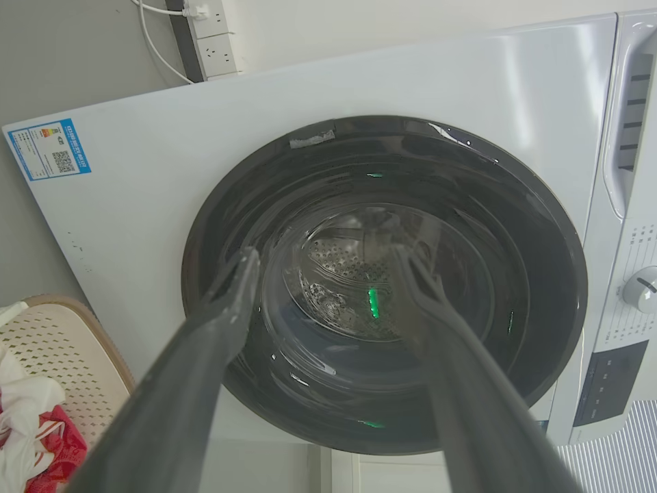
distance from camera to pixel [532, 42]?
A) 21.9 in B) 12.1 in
B) 12.1 in
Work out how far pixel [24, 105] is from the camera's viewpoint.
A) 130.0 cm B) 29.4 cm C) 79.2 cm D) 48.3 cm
D) 48.3 cm
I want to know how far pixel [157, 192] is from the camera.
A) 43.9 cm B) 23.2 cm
A) 43.9 cm
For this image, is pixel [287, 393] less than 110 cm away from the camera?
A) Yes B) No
A) Yes
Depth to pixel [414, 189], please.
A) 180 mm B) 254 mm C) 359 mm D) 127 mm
C) 359 mm
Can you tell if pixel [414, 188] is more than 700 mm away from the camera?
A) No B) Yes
A) No
